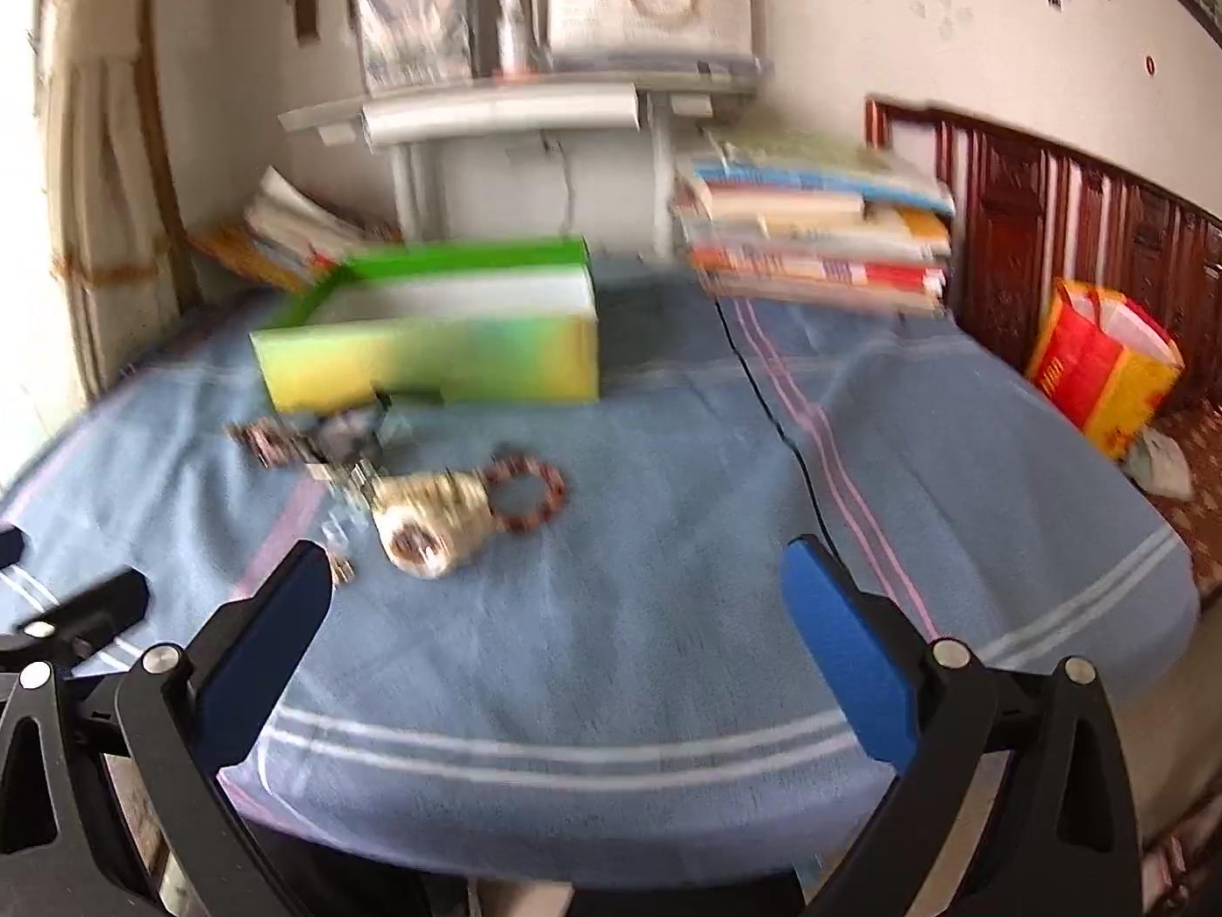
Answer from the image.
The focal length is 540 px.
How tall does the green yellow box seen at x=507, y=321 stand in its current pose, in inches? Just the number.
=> 2.8
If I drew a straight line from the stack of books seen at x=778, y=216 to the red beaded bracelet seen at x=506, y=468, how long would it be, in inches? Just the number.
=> 14.5
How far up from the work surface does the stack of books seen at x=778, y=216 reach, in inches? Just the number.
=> 6.6
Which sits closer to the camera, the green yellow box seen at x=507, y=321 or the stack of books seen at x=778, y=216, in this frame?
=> green yellow box
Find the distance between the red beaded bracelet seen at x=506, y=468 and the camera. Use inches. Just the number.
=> 13.9
